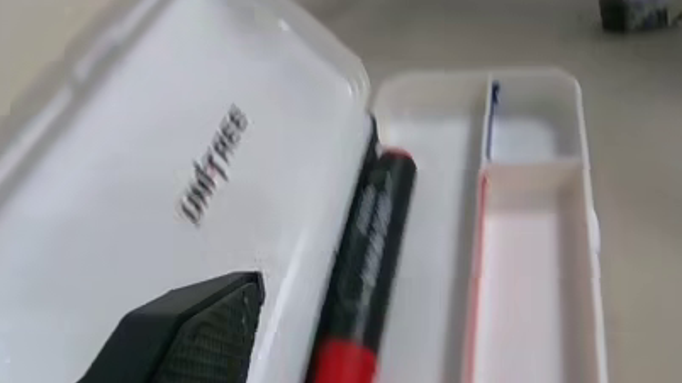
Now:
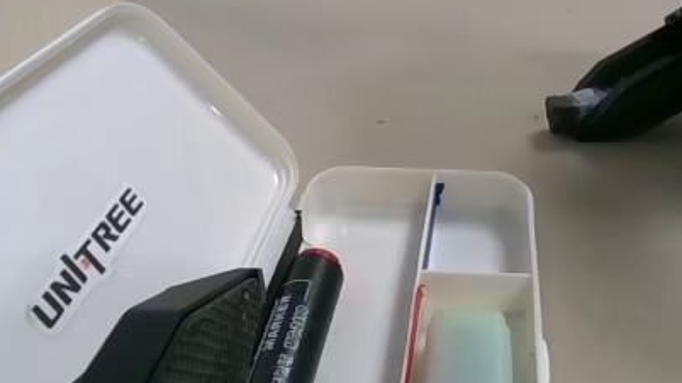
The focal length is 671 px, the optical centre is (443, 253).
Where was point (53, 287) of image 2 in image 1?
[193, 191]
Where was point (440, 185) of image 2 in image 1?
[496, 86]
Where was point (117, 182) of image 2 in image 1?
[225, 102]
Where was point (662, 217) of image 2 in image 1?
out of view
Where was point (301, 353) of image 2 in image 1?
[387, 234]
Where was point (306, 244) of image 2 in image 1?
[382, 145]
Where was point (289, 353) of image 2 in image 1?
[378, 233]
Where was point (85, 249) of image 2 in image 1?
[211, 160]
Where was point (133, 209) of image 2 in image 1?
[241, 126]
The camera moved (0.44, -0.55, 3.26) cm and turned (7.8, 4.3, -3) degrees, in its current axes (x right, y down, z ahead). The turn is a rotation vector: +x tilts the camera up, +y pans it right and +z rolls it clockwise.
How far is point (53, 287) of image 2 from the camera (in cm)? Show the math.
In image 1: (193, 191)
Lens distortion: small
Without the rotation = (193, 191) rotated by (-7.8, -4.3, 3) degrees = (137, 267)
Shift in x = 137 - 53 = 84 px
Pixels from centre = 137 - 443 = -306 px
Depth = (focal length * move right - pixels from centre * move ahead) / shift = (671 * 0.44 - (-306) * 3.26) / 84 = (295.24 - (-997.56)) / 84 = 1292.8 / 84 = 15.4 cm
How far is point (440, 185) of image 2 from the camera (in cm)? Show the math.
In image 1: (496, 86)
Lens distortion: small
Without the rotation = (496, 86) rotated by (-7.8, -4.3, 3) degrees = (451, 182)
Shift in x = 451 - 440 = 11 px
Pixels from centre = 451 - 443 = 8 px
Depth = (focal length * move right - pixels from centre * move ahead) / shift = (671 * 0.44 - 8 * 3.26) / 11 = (295.24 - 26.08) / 11 = 269.16 / 11 = 24.5 cm
